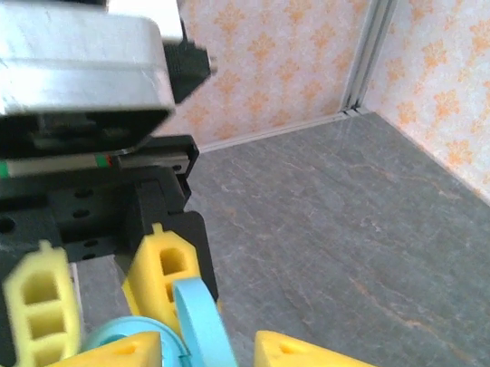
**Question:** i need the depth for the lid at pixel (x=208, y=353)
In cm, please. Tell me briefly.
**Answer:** In camera coordinates, the lid at pixel (x=208, y=353) has a depth of 9.1 cm.

